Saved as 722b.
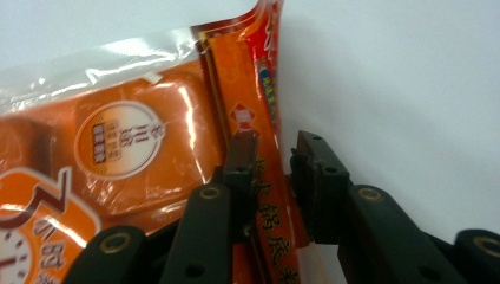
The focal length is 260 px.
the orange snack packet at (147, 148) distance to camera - 0.105 m
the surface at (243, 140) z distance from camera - 0.092 m
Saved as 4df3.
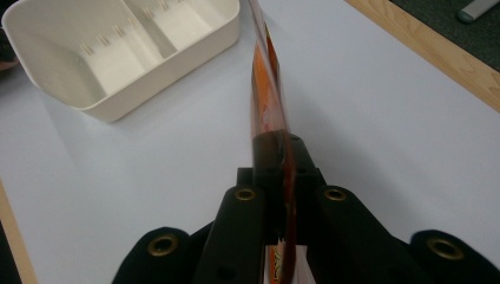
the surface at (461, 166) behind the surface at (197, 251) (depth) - 0.206 m
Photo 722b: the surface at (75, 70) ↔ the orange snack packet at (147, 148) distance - 0.061 m
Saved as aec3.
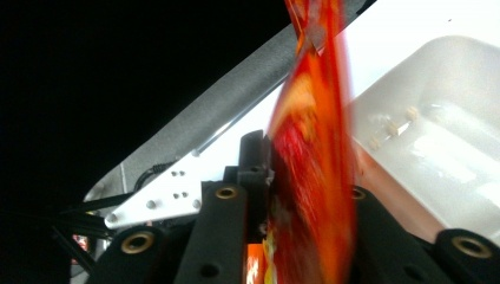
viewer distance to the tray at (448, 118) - 0.253 m
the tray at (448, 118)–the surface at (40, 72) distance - 1.059 m
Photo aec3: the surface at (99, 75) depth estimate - 0.906 m
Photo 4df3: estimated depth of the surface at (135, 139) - 0.311 m
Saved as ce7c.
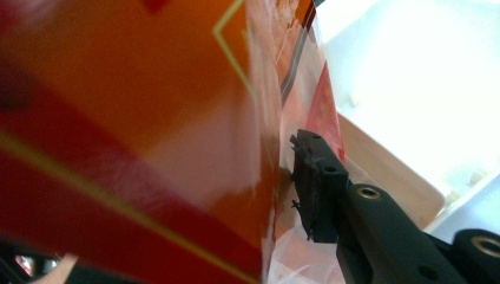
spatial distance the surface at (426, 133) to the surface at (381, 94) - 0.057 m
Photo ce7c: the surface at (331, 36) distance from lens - 0.209 m
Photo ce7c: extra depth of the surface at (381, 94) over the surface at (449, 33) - 0.062 m
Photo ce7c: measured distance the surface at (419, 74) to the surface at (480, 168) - 0.098 m
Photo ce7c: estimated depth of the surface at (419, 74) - 0.241 m
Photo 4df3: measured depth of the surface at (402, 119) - 0.294 m
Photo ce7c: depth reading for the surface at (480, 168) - 0.195 m
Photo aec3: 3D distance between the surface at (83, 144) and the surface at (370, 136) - 1.171 m
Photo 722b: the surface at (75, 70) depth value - 0.124 m
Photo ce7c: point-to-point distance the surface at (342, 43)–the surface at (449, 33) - 0.079 m
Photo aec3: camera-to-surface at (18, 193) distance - 1.036 m
